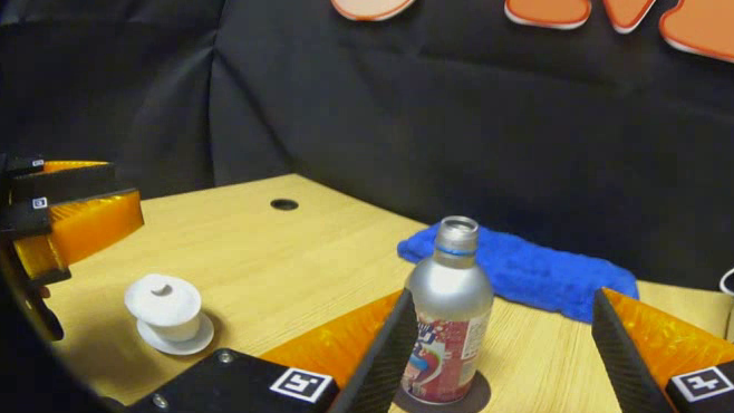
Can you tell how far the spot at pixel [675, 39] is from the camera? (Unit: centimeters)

Approximately 24.6cm.

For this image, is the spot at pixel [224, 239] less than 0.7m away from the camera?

Yep

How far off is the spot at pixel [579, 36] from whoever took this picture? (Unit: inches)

13.0in or so.

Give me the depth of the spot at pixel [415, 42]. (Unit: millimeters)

500mm from the camera.

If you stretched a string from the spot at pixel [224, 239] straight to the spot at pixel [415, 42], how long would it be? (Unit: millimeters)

Looks like 447mm.

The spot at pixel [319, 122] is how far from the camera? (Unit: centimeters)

Its depth is about 69.3cm.

